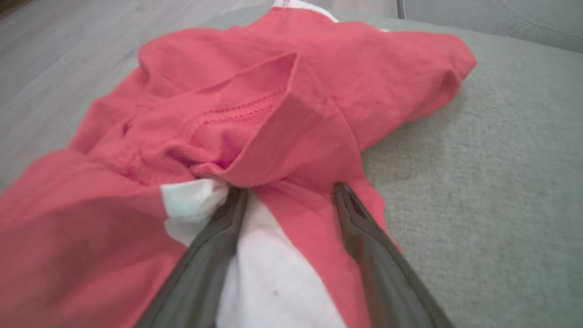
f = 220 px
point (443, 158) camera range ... 10 centimetres.
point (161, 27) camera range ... 85 centimetres.
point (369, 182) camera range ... 10 centimetres.
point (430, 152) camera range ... 11 centimetres.
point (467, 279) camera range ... 8 centimetres.
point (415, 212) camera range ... 9 centimetres.
